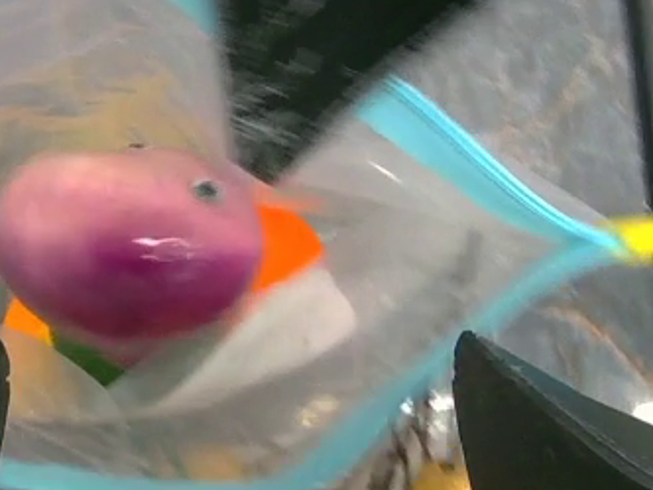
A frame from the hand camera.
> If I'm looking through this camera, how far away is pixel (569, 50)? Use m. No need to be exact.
0.46
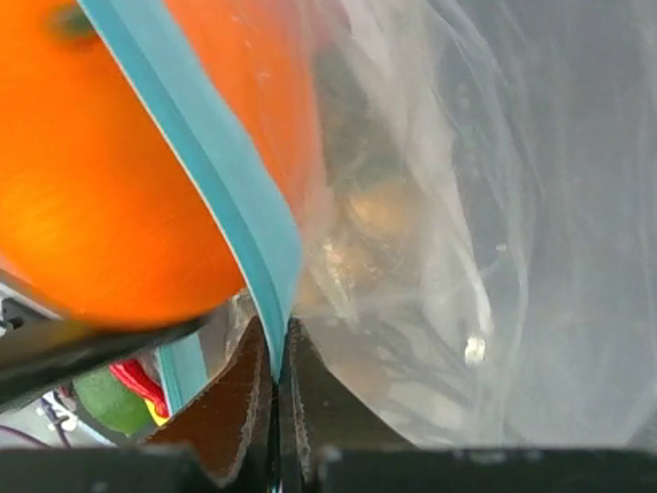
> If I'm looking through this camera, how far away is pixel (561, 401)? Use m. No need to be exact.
0.34
